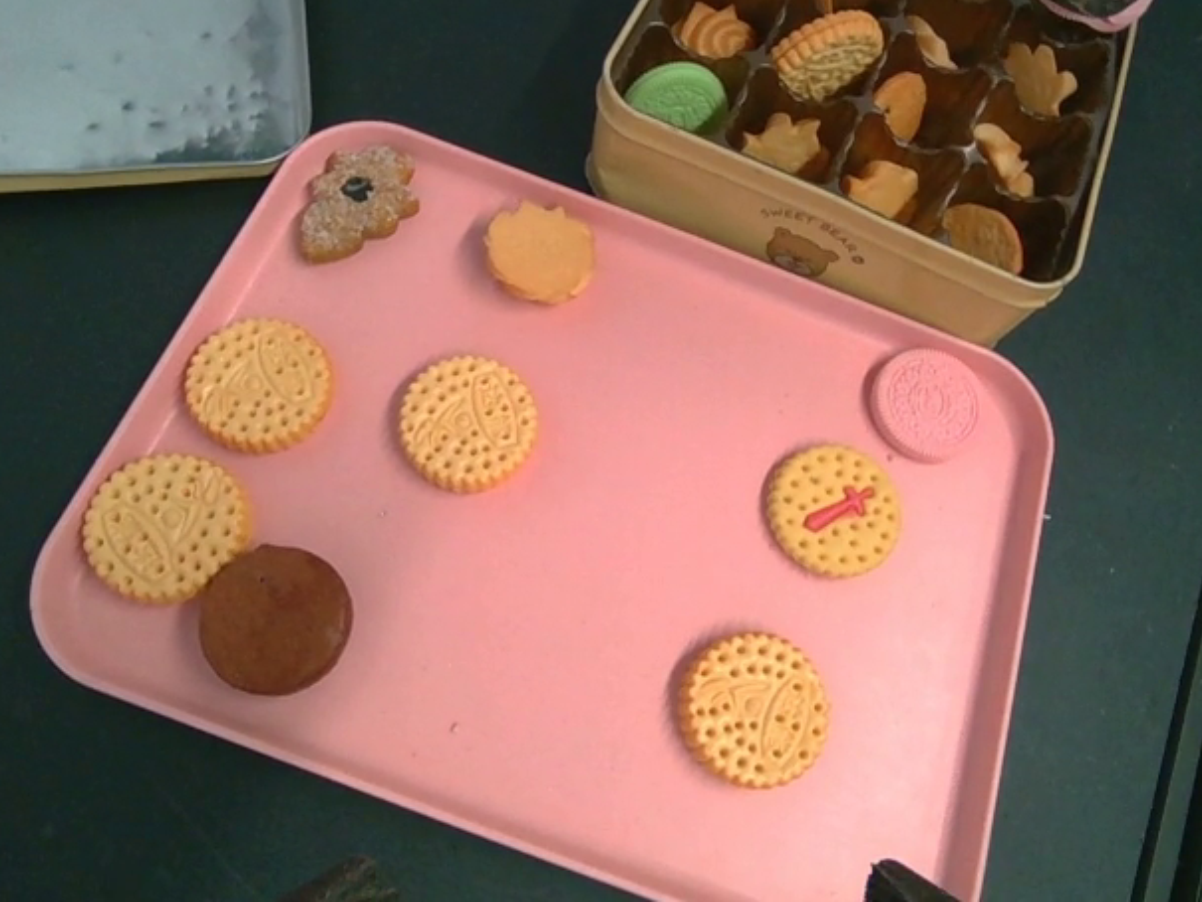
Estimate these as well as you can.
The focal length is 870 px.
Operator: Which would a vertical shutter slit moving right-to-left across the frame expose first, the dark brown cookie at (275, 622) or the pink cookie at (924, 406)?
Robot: the pink cookie
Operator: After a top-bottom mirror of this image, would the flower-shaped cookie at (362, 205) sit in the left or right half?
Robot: left
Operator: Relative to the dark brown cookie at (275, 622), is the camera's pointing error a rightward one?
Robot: yes
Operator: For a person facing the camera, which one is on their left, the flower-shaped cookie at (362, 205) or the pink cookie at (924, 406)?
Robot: the pink cookie
